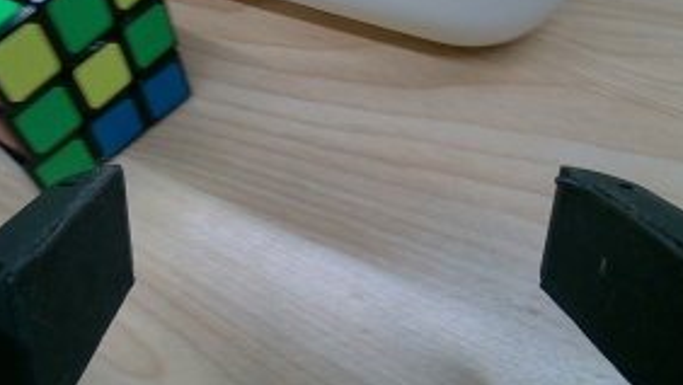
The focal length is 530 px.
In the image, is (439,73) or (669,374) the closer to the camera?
(669,374)

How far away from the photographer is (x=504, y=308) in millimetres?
133

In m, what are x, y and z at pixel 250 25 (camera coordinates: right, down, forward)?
(-0.034, -0.062, 0.191)

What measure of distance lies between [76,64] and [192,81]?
5.1cm

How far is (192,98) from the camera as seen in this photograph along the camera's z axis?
17.0 centimetres

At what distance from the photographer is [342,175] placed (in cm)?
15.4

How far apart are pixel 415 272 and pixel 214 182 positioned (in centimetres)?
6.2

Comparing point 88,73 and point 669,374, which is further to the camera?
point 88,73

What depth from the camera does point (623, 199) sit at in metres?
0.084

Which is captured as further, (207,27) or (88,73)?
(207,27)

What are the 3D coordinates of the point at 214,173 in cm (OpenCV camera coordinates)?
(-3.8, -0.6, 15.3)

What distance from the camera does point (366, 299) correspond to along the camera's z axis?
0.133 metres

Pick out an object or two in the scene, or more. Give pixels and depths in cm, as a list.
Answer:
- cube [15,20]: 10.8 cm

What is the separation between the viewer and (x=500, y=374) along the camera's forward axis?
0.408 feet

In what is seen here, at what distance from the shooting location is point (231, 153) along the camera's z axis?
15.8cm

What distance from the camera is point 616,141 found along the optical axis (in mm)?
162

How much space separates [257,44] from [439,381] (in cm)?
12.5

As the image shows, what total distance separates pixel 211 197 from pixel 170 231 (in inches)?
0.59
